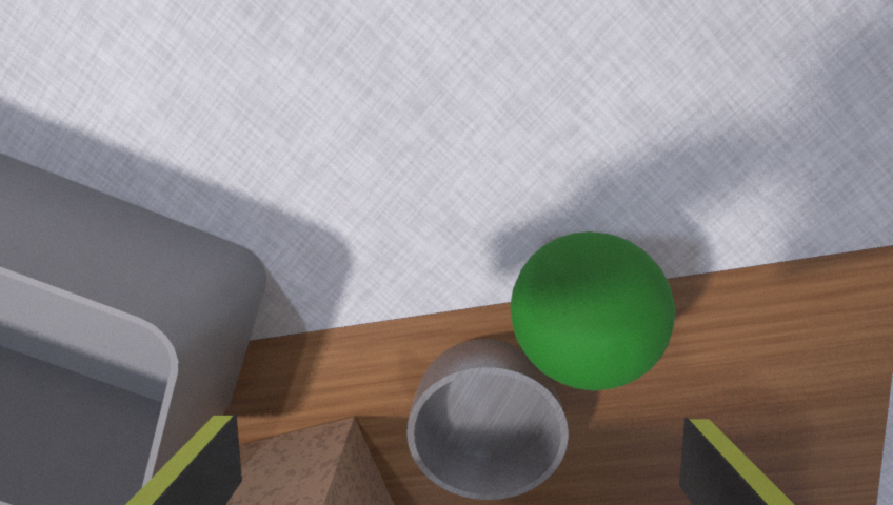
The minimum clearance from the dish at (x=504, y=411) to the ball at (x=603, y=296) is 7 mm.
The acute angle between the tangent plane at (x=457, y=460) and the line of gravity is 6 degrees.
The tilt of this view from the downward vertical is 19 degrees.
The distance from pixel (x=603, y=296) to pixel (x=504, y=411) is 81 mm.
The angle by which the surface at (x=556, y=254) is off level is 78 degrees.
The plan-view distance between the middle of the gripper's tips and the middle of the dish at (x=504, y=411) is 51 mm.
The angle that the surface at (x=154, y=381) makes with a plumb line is 90 degrees.
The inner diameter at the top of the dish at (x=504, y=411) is 52 mm.
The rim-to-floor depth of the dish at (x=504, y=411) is 18 mm.
